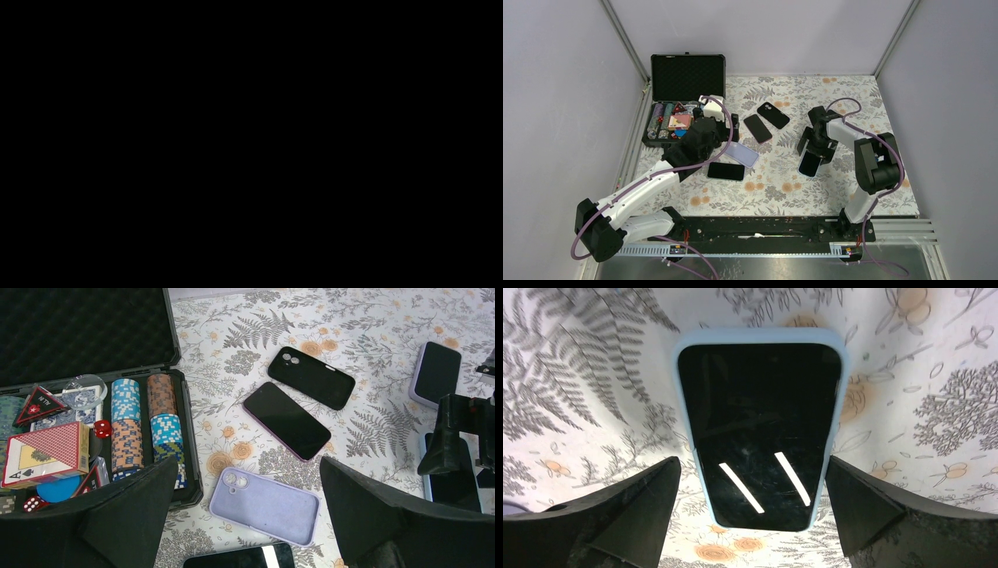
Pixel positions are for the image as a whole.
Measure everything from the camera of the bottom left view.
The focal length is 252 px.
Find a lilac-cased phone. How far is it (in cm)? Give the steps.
Location: (436, 372)
Edges: (415, 370), (457, 383)
Apparent size = √((457 - 415)² + (383 - 370)²) = 44 px
Real size ≈ 7.8 cm
Distance from the camera = focal length · real size / apparent size = 252 · 7.8 / 44 = 44.7 cm
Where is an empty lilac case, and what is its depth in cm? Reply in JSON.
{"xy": [266, 505], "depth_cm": 36.3}
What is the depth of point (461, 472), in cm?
39.0
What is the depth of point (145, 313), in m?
0.386
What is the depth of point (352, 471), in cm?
11.4
